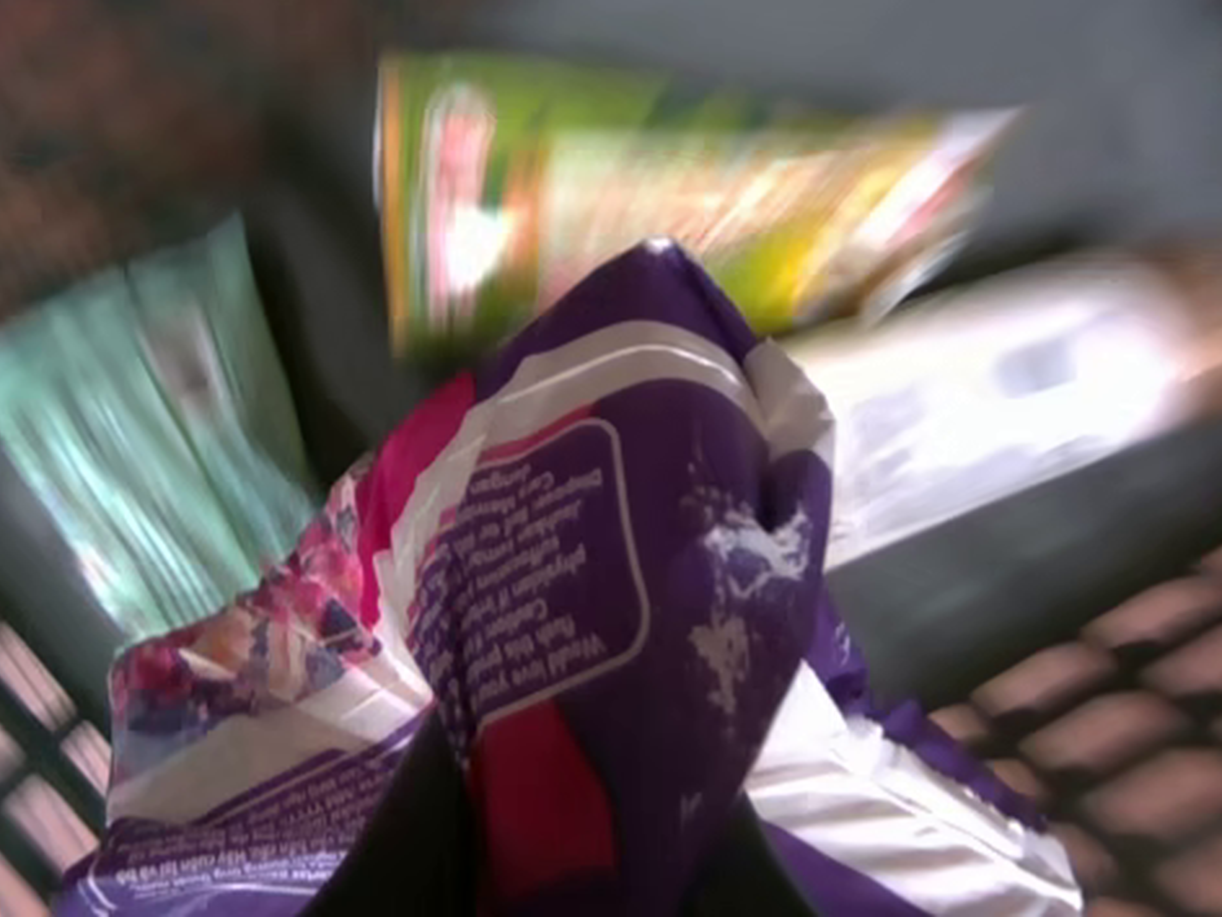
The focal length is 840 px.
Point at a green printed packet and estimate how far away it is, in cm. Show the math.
Position in the image: (669, 195)
Edge pixels: (381, 212), (966, 212)
Apparent size = 966 - 381 = 585 px
Real size ≈ 13.4 cm
Depth = focal length * real size / apparent size = 840 * 13.4 / 585 = 19.2 cm
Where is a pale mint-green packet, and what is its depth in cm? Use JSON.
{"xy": [125, 410], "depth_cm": 21.8}
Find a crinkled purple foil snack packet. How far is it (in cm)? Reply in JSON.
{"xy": [591, 594], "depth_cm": 7.4}
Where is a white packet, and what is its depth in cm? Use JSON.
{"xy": [1005, 374], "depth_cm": 20.2}
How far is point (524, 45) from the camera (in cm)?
22.0
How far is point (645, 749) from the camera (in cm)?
6.7
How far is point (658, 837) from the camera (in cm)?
6.4
